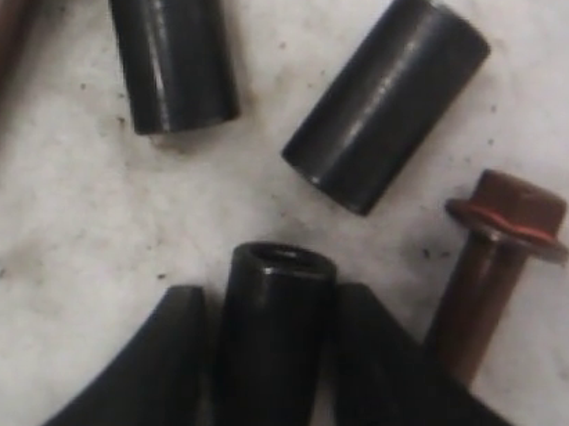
pixel [395, 346] camera depth (cm) = 9.5
the short bolt near [493, 259] depth from viewpoint (cm) = 11.3
the sleeve near [266, 383] camera distance (cm) = 11.0
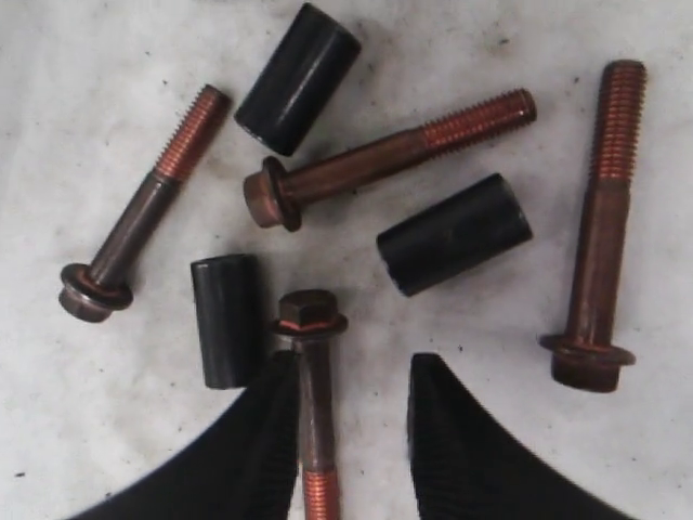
pixel [654, 271] camera depth (cm) = 13.0
the black sleeve near [229, 319] depth from viewpoint (cm) = 14.1
pixel [112, 120] camera distance (cm) = 16.0
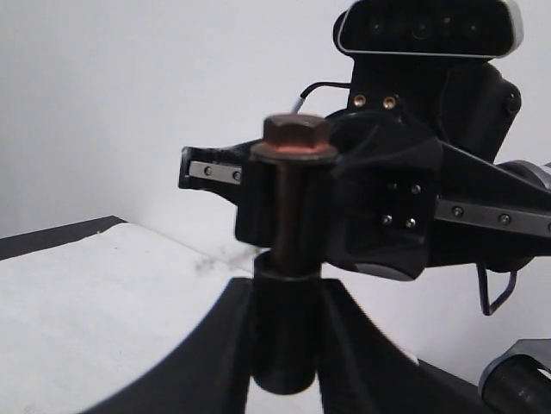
the smooth black sleeve near [284, 297] camera depth (cm) = 10.2
pixel [87, 360] depth from viewpoint (cm) = 47.0
the coppery hex-head bolt near [297, 147] camera distance (cm) = 9.8
